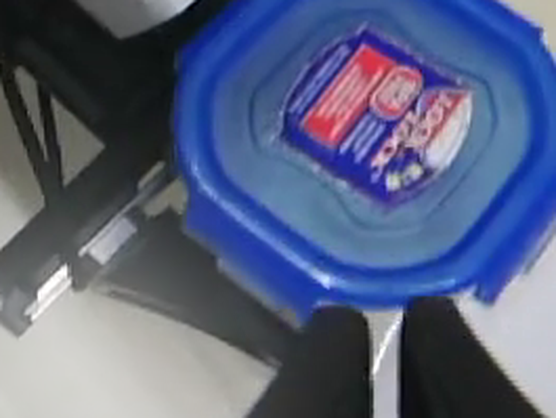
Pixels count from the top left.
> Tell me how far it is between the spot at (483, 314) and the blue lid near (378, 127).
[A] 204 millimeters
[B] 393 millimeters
A
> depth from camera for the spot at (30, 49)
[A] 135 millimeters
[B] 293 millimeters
B
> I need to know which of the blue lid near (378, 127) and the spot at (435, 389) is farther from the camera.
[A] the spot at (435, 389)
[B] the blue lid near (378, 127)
B
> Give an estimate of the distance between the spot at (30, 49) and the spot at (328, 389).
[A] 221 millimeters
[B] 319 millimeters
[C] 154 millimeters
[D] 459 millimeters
A
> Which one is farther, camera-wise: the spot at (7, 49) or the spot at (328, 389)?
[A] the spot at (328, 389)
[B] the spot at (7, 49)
B
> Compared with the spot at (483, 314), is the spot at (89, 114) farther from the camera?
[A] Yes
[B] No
B
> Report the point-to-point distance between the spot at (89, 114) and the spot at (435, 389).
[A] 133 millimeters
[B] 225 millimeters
B
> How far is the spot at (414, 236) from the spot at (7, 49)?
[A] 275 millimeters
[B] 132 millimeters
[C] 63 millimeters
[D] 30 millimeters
B
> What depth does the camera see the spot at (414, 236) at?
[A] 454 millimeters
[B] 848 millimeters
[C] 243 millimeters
C
